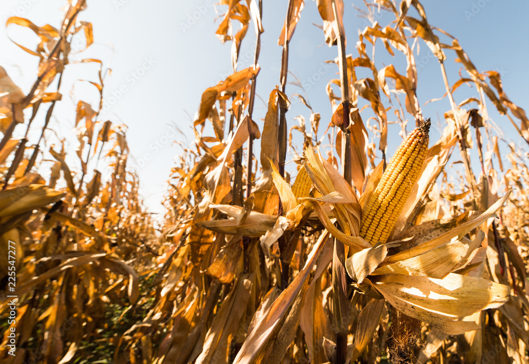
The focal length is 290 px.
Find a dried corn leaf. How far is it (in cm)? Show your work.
Pixel: (442, 298)
Edge pixels: (376, 288), (503, 302)
Apparent size = √((503 - 376)² + (302 - 288)²) = 128 px
True size ≈ 17.5 cm
Distance = focal length × true size / apparent size = 290 × 17.5 / 128 = 39.6 cm
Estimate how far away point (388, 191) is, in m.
0.480
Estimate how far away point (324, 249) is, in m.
0.522
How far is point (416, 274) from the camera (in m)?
0.416
